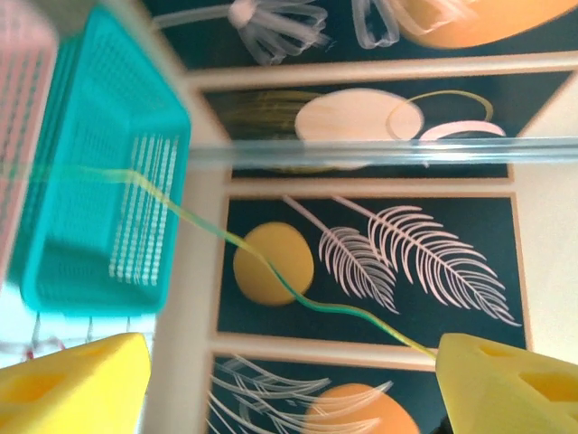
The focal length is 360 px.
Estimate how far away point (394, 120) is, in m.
0.698
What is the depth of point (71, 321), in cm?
50.9
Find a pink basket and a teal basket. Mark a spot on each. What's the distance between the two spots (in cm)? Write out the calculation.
Pink basket: pixel (29, 41), depth ≈ 36.7 cm
Teal basket: pixel (93, 253), depth ≈ 54.2 cm
Gap in the image plane ≈ 23.8 cm
Depth gap = 54.2 - 36.7 = 17.5 cm
Distance = √(gap in the image plane² + depth gap²) = √(23.8² + 17.5²) = 29.5 cm
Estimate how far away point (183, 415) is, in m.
0.732
